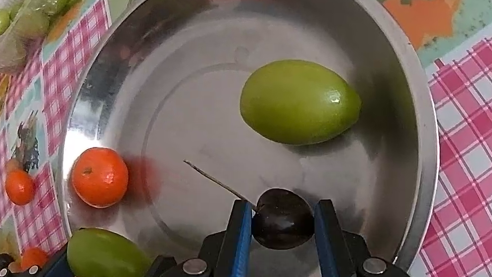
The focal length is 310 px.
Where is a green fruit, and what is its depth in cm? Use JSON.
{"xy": [293, 101], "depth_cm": 12.6}
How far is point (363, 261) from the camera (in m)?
0.08
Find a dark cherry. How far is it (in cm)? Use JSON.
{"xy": [281, 218], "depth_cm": 12.1}
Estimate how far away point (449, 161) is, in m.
0.13
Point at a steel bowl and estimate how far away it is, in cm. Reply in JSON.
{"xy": [160, 86], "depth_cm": 19.8}
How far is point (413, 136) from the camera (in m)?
0.11
